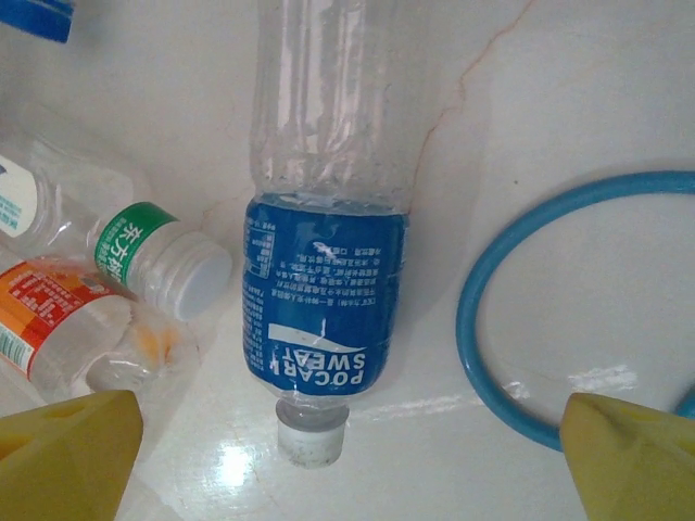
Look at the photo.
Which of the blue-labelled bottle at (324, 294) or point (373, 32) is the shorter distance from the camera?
blue-labelled bottle at (324, 294)
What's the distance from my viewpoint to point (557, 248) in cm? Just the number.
17.4
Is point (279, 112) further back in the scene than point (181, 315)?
no
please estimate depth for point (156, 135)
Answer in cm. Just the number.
22.1
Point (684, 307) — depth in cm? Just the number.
16.4
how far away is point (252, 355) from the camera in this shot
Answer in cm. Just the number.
15.9
